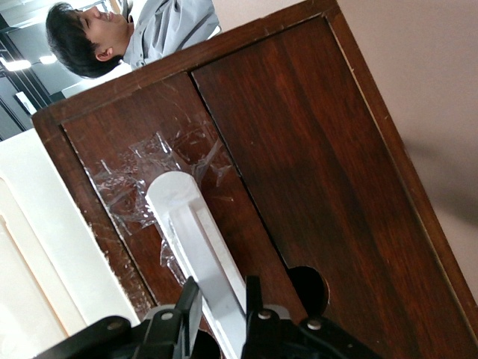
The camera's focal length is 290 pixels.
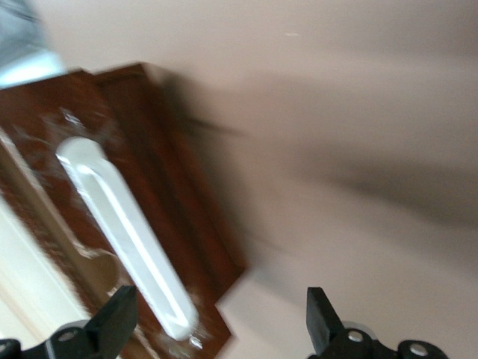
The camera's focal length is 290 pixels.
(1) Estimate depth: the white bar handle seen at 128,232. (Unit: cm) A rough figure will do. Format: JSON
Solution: {"result_cm": 32}
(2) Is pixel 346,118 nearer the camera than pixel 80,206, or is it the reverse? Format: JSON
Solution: {"result": "pixel 346,118"}
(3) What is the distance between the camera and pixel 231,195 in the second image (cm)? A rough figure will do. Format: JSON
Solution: {"result_cm": 43}
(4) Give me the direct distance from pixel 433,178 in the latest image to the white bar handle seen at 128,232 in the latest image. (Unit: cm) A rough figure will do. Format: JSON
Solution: {"result_cm": 30}
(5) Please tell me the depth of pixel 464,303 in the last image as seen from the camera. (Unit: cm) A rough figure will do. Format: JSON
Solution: {"result_cm": 28}
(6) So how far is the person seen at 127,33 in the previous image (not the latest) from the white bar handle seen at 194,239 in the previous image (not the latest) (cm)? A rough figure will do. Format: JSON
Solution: {"result_cm": 113}
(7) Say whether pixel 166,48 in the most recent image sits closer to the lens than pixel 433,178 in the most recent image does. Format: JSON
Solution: {"result": false}
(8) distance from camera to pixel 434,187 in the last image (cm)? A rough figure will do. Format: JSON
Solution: {"result_cm": 24}
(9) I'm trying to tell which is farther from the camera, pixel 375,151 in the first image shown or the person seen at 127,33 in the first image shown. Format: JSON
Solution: {"result": "person seen at 127,33 in the first image shown"}
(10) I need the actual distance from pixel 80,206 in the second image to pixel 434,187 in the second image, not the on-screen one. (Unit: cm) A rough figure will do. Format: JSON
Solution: {"result_cm": 34}
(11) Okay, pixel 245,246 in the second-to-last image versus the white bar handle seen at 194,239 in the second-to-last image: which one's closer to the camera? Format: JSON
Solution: {"result": "white bar handle seen at 194,239 in the second-to-last image"}
